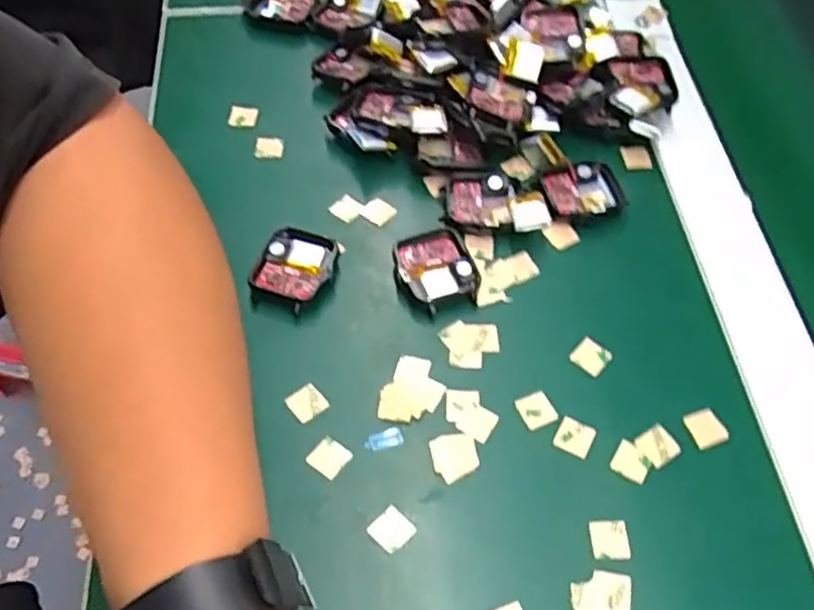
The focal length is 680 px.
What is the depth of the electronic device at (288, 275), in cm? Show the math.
Edge pixels: (322, 236), (295, 314)
Actual size: about 4.3 cm
Apparent size = sqrt((322 - 295)^2 + (314 - 236)^2) = 83 px
Distance = focal length * actual size / apparent size = 680 * 4.3 / 83 = 35.2 cm
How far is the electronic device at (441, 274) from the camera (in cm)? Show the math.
Edge pixels: (396, 283), (473, 261)
Actual size: about 4.1 cm
Apparent size = sqrt((473 - 396)^2 + (283 - 261)^2) = 80 px
Distance = focal length * actual size / apparent size = 680 * 4.1 / 80 = 34.8 cm
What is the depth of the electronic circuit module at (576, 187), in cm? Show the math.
Edge pixels: (540, 190), (621, 190)
Actual size: about 4.5 cm
Apparent size = 621 - 540 = 81 px
Distance = focal length * actual size / apparent size = 680 * 4.5 / 81 = 37.8 cm
